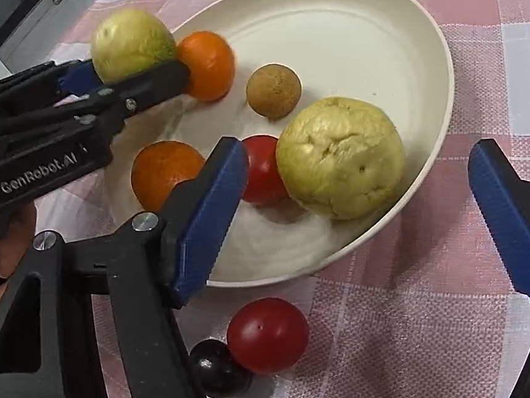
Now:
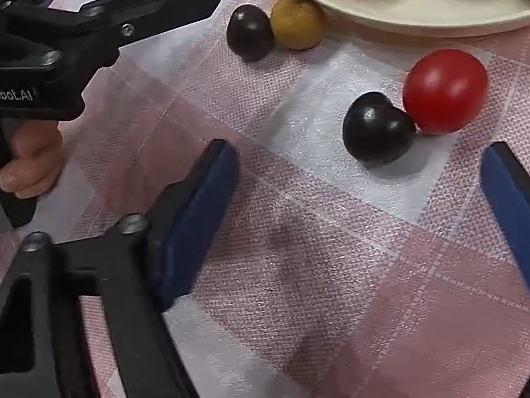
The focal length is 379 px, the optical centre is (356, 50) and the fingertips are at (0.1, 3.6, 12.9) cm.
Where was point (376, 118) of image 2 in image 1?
[212, 366]
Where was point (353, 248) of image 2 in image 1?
out of view
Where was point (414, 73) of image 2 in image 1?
[233, 326]
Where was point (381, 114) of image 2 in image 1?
[216, 362]
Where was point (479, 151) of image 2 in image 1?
[318, 377]
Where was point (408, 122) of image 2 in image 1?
[241, 368]
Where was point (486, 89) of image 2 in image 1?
[308, 327]
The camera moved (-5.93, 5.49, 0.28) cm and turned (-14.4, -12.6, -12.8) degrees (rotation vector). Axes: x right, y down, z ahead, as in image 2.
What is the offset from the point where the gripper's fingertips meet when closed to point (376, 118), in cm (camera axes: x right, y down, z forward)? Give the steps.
In image 1: (212, 366)
Lens distortion: too large to triangulate
Depth ≈ 13.0 cm
Right of the camera = (x − centre x) × depth ÷ focal length = (376 − 356) × 13.0 ÷ 379 = 0.7 cm
Down from the camera = (y − centre y) × depth ÷ focal length = (118 − 50) × 13.0 ÷ 379 = 2.3 cm
From the fingertips = (right, down, depth) − fingertips = (0.7, 2.3, 13.0) − (0.1, 3.6, 12.9) = (0.6, -1.3, 0.1) cm
If I closed now, would that point be between the fingertips? maybe
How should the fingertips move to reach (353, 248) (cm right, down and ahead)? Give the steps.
In image 1: out of view, so can't triangulate
Depth ≈ 12.4 cm
Right of the camera ≈ -0.1 cm
Down from the camera ≈ 7.1 cm
From the fingertips = (right, down, depth) − fingertips = (-0.1, 7.1, 12.4) − (0.1, 3.6, 12.9) = (-0.2, 3.5, -0.5) cm
If I closed now, would that point be between the fingertips? no
